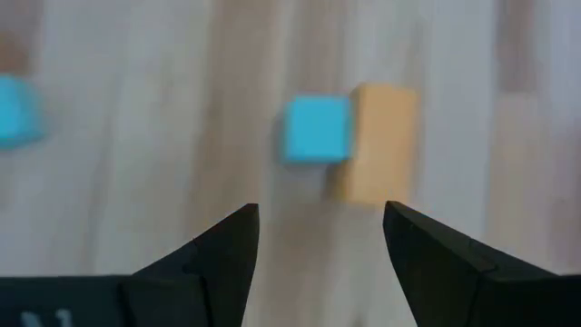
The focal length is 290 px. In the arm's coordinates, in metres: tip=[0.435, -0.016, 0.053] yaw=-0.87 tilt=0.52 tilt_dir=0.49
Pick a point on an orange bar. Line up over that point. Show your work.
Orange bar: at (377, 143)
Spot straight below the gripper: (301, 214)
Gap right in the image ≈ 0.032 m
Gap up in the image ≈ 0.035 m
Image right, in the arm's axes = (cos(yaw), sin(yaw)) = (cos(-0.87), sin(-0.87)) = (0.645, -0.764)
Image up, in the arm's axes = (-sin(yaw), cos(yaw)) = (0.764, 0.645)
Move = gap right · image right + gap up · image up = 0.032 · (0.645, -0.764) + 0.035 · (0.764, 0.645) = (0.047, -0.002) m
Target = tip + move = (0.435, -0.016) + (0.047, -0.002) = (0.482, -0.018) m
Distance to move = √(0.047² + (-0.002)²) = 0.047 m
Already lined up (within 0.02 m)? 0.047 ≥ 0.02, so no
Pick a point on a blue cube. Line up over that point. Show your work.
Blue cube: at (316, 130)
Spot straight below the gripper: (301, 214)
Gap right in the image ≈ 0.002 m
Gap up in the image ≈ 0.039 m
Image right, in the arm's axes = (cos(yaw), sin(yaw)) = (cos(-0.87), sin(-0.87)) = (0.645, -0.764)
Image up, in the arm's axes = (-sin(yaw), cos(yaw)) = (0.764, 0.645)
Move = gap right · image right + gap up · image up = 0.002 · (0.645, -0.764) + 0.039 · (0.764, 0.645) = (0.031, 0.024) m
Target = tip + move = (0.435, -0.016) + (0.031, 0.024) = (0.466, 0.008) m
Distance to move = √(0.031² + 0.024²) = 0.039 m
Already lined up (within 0.02 m)? 0.039 ≥ 0.02, so no
